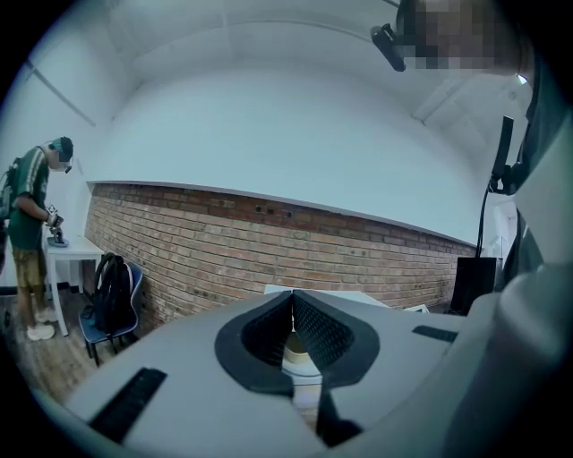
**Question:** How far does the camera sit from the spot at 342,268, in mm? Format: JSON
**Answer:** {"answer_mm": 820}

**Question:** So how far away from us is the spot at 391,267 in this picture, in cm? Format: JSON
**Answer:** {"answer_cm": 84.8}

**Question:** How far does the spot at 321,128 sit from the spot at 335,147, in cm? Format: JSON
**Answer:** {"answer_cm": 17.7}

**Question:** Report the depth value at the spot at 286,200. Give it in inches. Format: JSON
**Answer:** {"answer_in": 29.4}

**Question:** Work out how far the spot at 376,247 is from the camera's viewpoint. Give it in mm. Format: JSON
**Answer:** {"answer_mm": 860}

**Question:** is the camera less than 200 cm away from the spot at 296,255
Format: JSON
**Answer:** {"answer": true}

